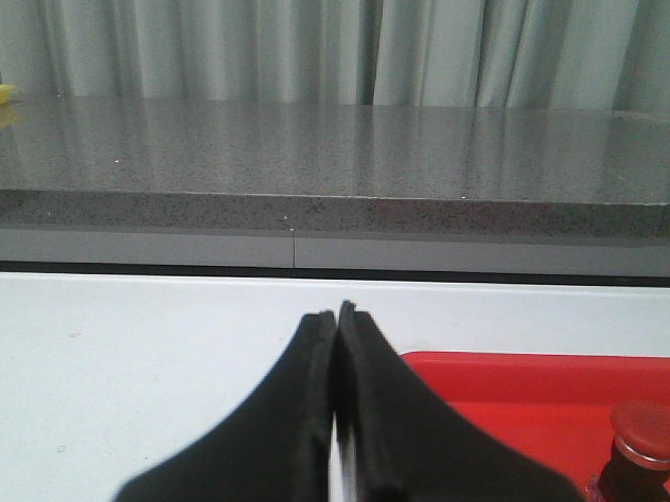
[INFO] the surface at column 610, row 212 vs the surface at column 254, row 420 nearer: The surface at column 254, row 420.
[INFO] the surface at column 620, row 377 vs the surface at column 289, row 433 farther: The surface at column 620, row 377.
[INFO] closest to lens, the surface at column 205, row 413 or the surface at column 204, row 48: The surface at column 205, row 413.
[INFO] measured depth of the surface at column 277, row 443: 7.0 centimetres.
